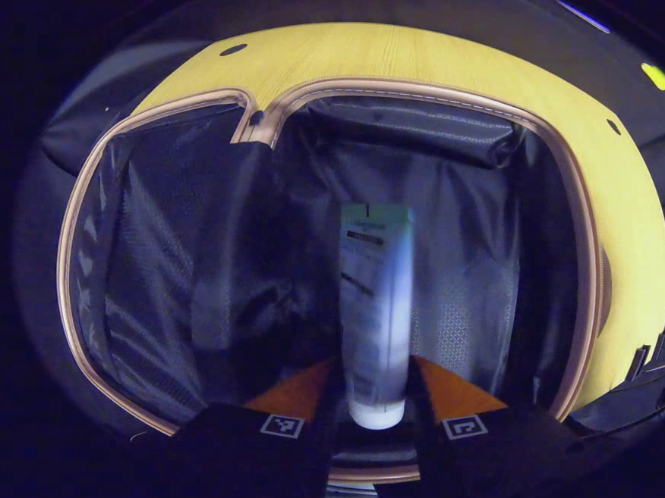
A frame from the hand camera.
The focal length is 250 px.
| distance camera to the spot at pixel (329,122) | 180 mm |
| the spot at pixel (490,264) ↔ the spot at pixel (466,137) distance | 138 mm |
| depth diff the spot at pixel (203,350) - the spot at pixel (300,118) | -49 mm |
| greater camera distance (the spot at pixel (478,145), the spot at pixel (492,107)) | the spot at pixel (478,145) |
